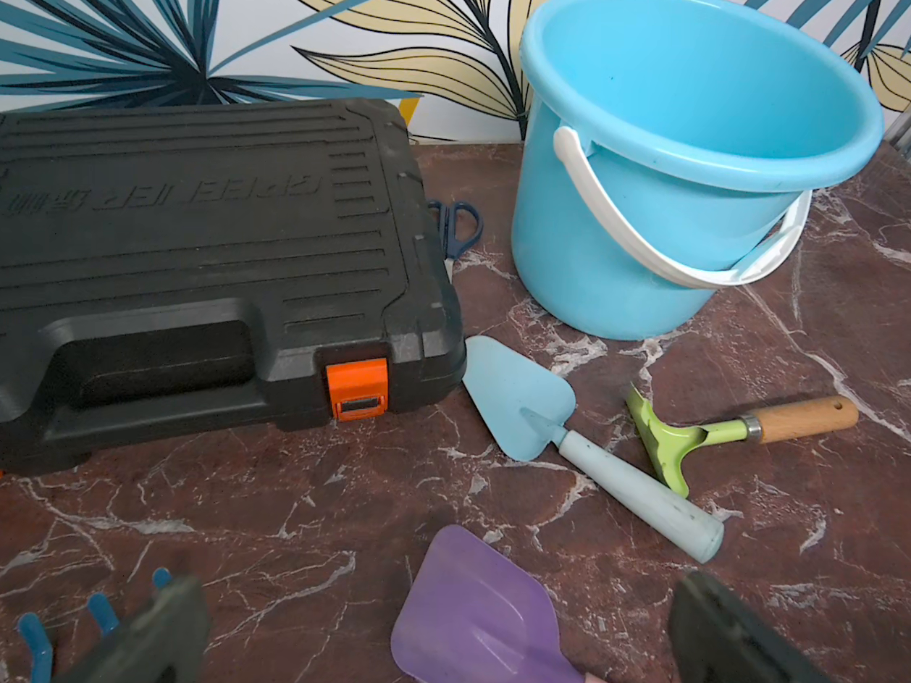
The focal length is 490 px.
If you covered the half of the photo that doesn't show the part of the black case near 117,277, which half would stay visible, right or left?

left

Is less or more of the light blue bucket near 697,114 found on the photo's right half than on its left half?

more

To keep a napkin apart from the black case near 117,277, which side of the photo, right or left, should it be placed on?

right

